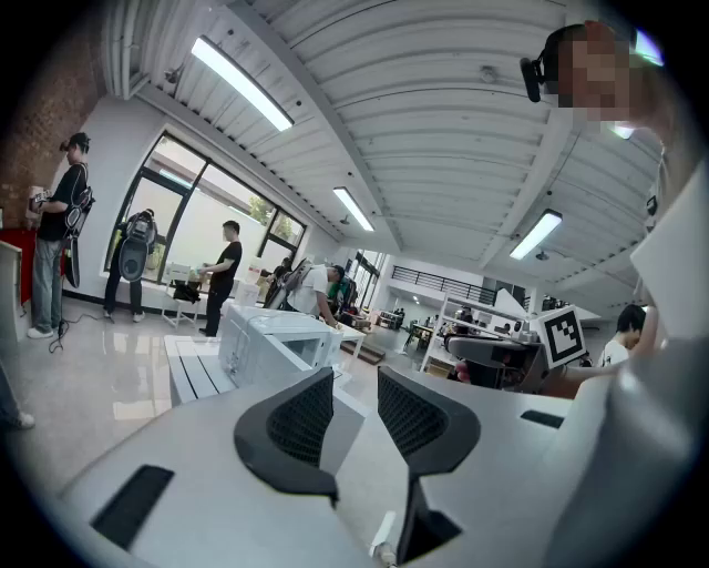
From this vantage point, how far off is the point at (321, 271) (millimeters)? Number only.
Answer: 1899
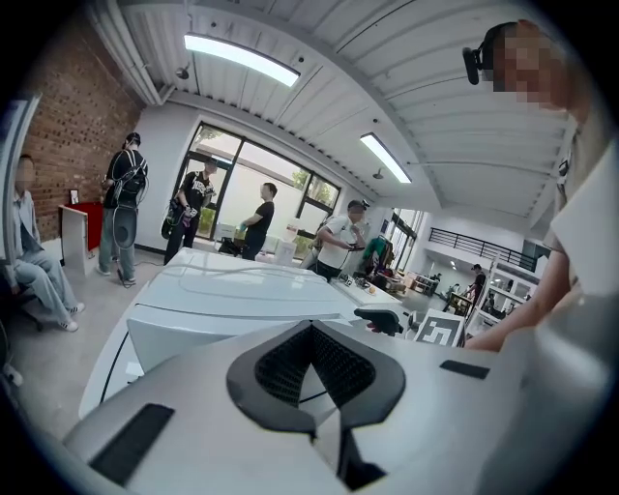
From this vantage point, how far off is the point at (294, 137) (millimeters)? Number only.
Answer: 2501
